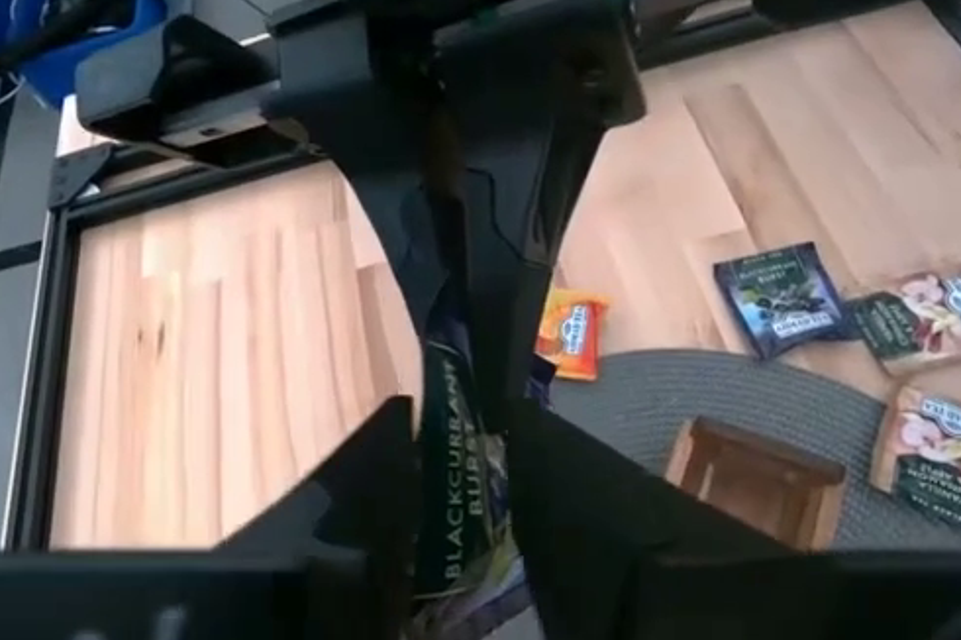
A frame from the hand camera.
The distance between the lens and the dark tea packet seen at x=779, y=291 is 40.9 cm.
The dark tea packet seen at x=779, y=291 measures 6.6 cm across.
